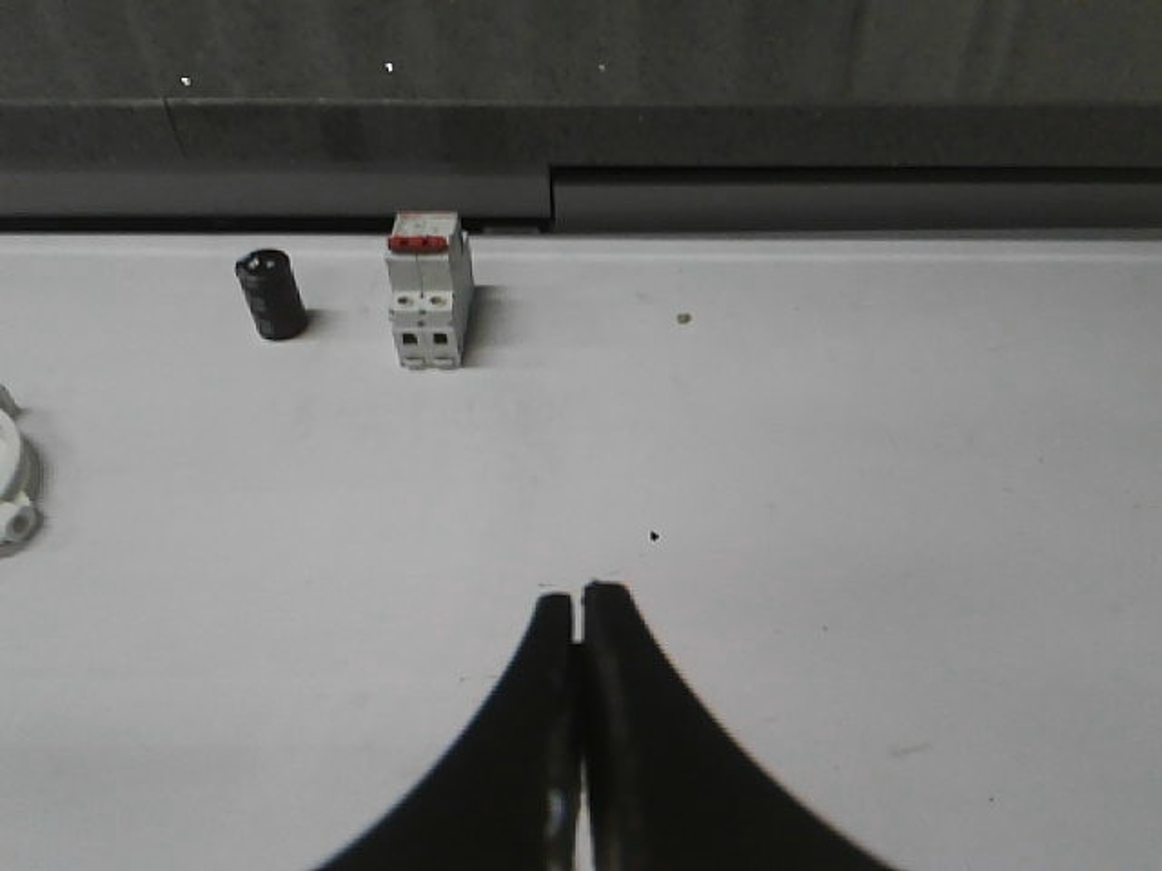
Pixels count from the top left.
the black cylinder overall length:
52 mm.
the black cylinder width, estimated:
28 mm.
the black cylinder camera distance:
502 mm.
